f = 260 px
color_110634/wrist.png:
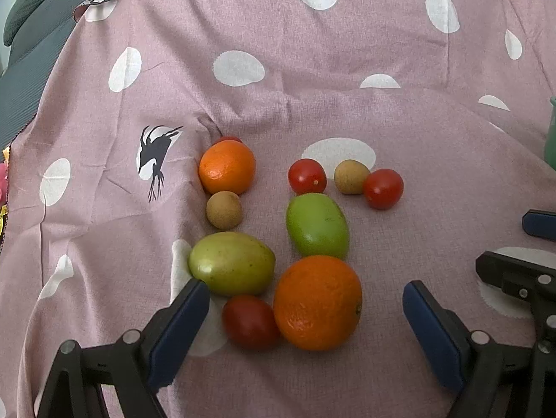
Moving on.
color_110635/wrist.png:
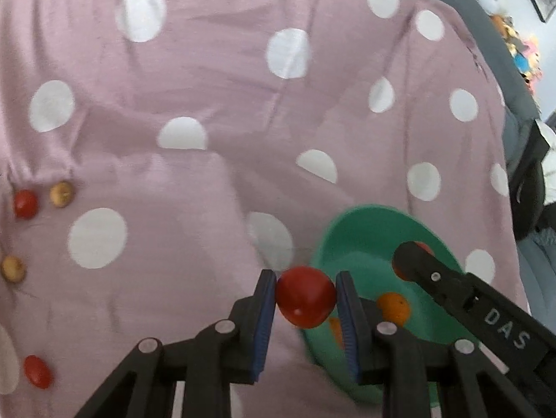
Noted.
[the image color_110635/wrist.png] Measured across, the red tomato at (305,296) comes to 0.03 metres.
